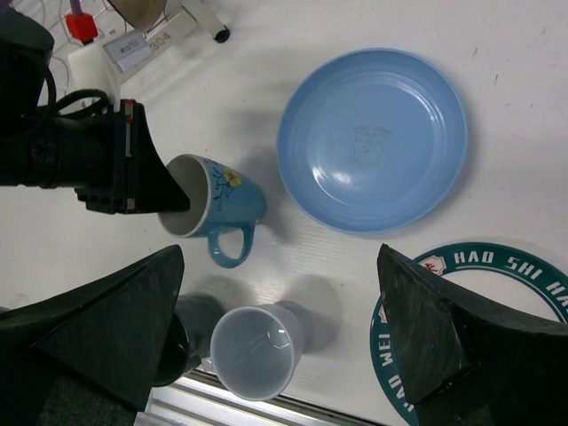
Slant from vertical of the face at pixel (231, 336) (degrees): 23°
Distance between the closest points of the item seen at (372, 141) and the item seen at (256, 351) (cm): 9.2 cm
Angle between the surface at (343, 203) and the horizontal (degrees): 9°
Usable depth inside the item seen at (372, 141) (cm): 1.9 cm
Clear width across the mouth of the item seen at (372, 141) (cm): 19.0 cm
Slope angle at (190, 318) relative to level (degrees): 87°
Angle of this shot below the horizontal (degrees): 69°
